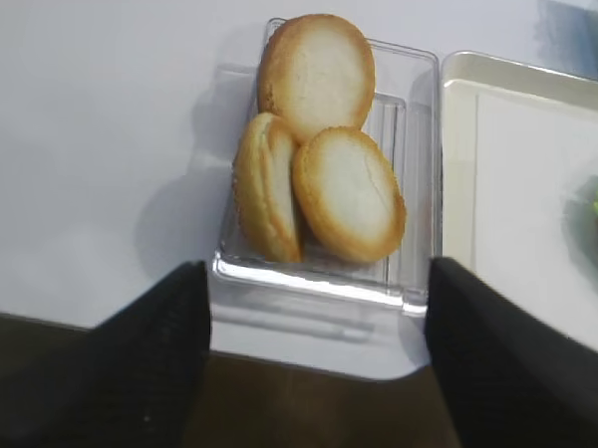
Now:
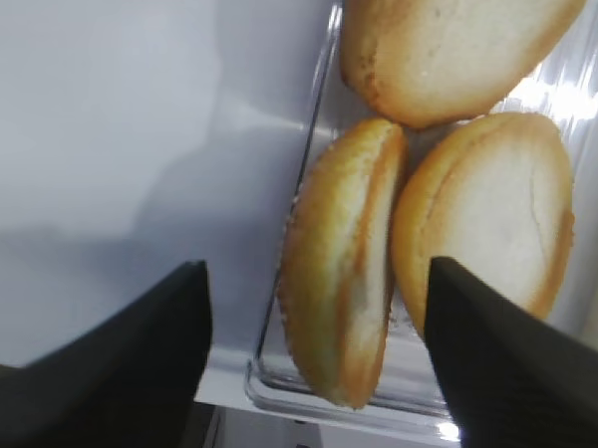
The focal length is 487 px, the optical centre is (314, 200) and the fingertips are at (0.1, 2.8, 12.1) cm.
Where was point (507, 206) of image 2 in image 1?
[354, 171]
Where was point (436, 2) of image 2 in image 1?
[296, 71]
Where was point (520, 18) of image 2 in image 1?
[343, 93]
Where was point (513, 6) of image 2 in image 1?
[337, 85]
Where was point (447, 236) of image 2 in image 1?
[319, 167]
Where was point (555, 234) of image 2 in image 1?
[391, 202]
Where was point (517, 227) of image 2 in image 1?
[362, 183]
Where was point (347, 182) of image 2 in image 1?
[256, 133]
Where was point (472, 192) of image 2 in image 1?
[330, 152]
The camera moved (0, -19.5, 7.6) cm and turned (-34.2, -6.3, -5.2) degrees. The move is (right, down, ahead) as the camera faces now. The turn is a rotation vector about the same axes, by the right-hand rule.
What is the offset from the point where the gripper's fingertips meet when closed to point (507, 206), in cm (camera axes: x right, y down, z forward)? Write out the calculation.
Match in image 1: (354, 171)
Lens distortion: small
With the camera's turn undone = (354, 171) rotated by (34.2, 6.3, 5.2) degrees = (447, -171)
Shift in y = -171 - 206 = -377 px
Pixels from centre = -171 - 200 = -371 px
Depth = (focal length · move down - pixels from centre · move ahead) / shift = (487 · (-19.5) - (-371) · 7.6) / (-377) = (-9496.5 - (-2819.6)) / (-377) = -6676.9 / (-377) = 17.7 cm
Right of the camera = (x - centre x) · depth / focal length = (507 - 314) · 17.7 / 487 = 7.0 cm
Down from the camera = (y - centre y) · depth / focal length = (206 - 200) · 17.7 / 487 = 0.2 cm
Offset = (right, down, depth) - fingertips = (7.0, 0.2, 17.7) - (0.1, 2.8, 12.1) = (6.9, -2.6, 5.6) cm
Between the fingers? no
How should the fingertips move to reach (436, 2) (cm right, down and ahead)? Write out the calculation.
Match in image 1: (296, 71)
Lens distortion: small
With the camera's turn undone = (296, 71) rotated by (34.2, 6.3, 5.2) degrees = (391, -361)
Shift in y = -361 - 2 = -363 px
Pixels from centre = -361 - 200 = -561 px
Depth = (focal length · move down - pixels from centre · move ahead) / shift = (487 · (-19.5) - (-561) · 7.6) / (-363) = (-9496.5 - (-4263.6)) / (-363) = -5232.9 / (-363) = 14.4 cm
Right of the camera = (x - centre x) · depth / focal length = (436 - 314) · 14.4 / 487 = 3.6 cm
Down from the camera = (y - centre y) · depth / focal length = (2 - 200) · 14.4 / 487 = -5.9 cm
Offset = (right, down, depth) - fingertips = (3.6, -5.9, 14.4) - (0.1, 2.8, 12.1) = (3.5, -8.7, 2.3) cm
Between the fingers? no
